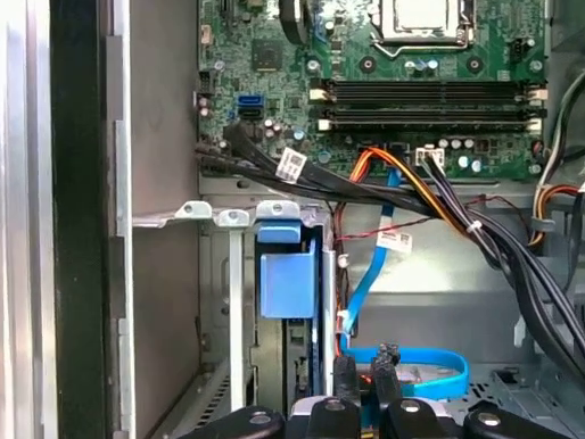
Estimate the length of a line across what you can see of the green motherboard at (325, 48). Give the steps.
Physical size ~ 24.3 cm
Opposite edges: (200, 48), (544, 50)
Apparent size = sqrt((544 - 200)**2 + (50 - 48)**2) = 344 px
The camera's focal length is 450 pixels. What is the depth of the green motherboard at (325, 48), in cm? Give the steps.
Depth = focal length * physical size / apparent size = 450 * 24.3 / 344 = 31.8 cm
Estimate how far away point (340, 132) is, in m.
0.32
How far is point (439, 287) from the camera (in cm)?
34.0
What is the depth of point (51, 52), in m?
0.16
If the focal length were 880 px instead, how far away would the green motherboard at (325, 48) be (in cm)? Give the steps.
Depth = focal length * physical size / apparent size = 880 * 24.3 / 344 = 62.2 cm
